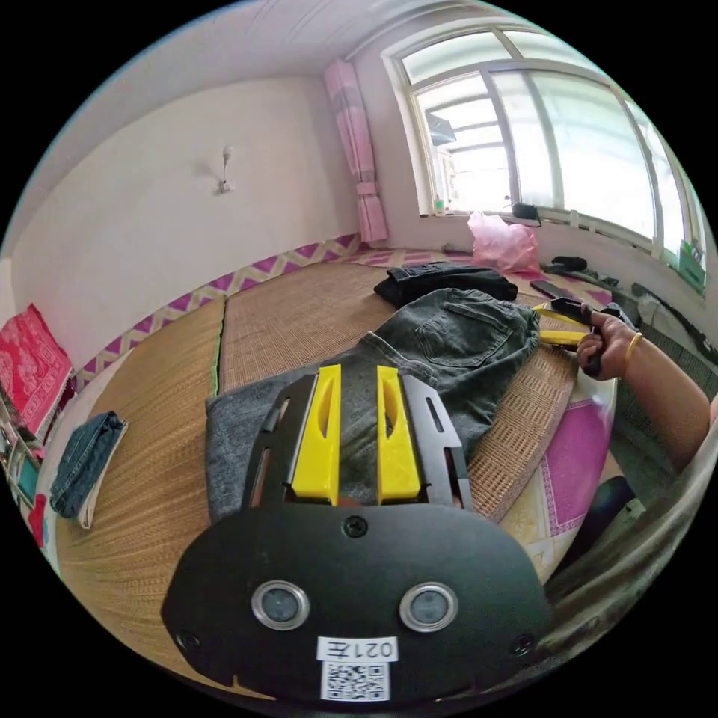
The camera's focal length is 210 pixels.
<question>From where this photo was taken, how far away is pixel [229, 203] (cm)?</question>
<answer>~165.7 cm.</answer>
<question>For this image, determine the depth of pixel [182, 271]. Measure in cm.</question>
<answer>~170.5 cm.</answer>
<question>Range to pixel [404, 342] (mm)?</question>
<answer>~604 mm.</answer>
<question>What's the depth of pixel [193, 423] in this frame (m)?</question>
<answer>~0.537 m.</answer>
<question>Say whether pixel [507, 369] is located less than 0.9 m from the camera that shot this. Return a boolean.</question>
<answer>True</answer>
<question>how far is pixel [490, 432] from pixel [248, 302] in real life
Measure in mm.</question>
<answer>~1842 mm.</answer>
